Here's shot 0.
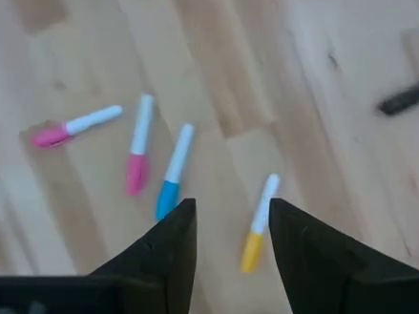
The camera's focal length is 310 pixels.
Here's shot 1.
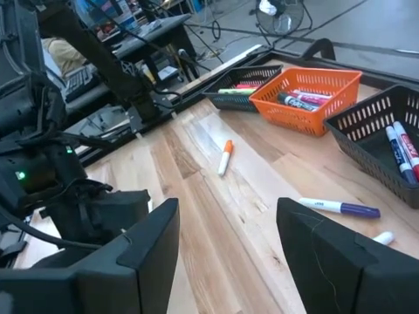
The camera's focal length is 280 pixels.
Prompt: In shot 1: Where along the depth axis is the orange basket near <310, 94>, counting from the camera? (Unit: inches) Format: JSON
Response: {"value_in": 19.7}

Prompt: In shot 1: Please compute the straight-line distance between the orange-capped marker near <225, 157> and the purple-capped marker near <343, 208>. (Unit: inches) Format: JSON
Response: {"value_in": 8.6}

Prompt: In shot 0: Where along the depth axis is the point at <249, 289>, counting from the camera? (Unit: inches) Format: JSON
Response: {"value_in": 10.6}

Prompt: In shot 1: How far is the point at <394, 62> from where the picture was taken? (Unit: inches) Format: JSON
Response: {"value_in": 84.0}

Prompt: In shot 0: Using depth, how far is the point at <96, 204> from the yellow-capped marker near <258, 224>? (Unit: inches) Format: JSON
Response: {"value_in": 5.6}

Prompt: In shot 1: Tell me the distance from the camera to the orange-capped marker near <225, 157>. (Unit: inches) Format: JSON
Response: {"value_in": 19.2}

